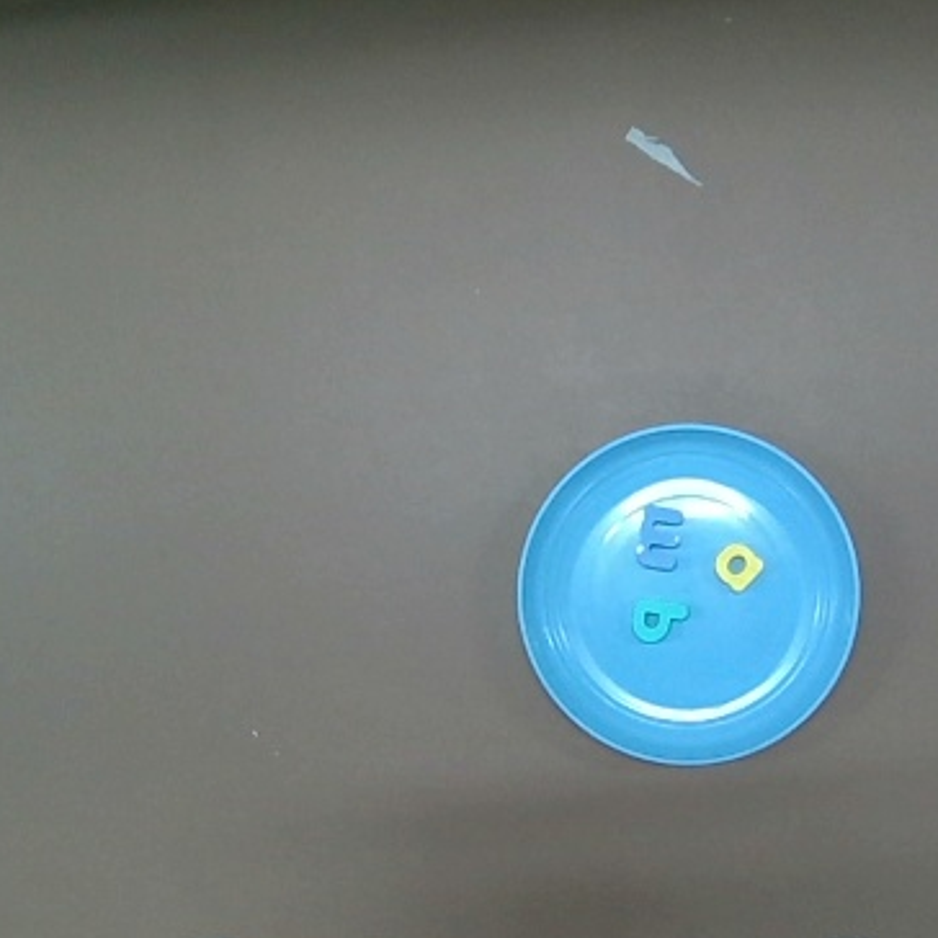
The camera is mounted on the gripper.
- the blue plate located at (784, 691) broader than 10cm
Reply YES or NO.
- YES.
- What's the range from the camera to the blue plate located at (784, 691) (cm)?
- Looks like 58.8cm.
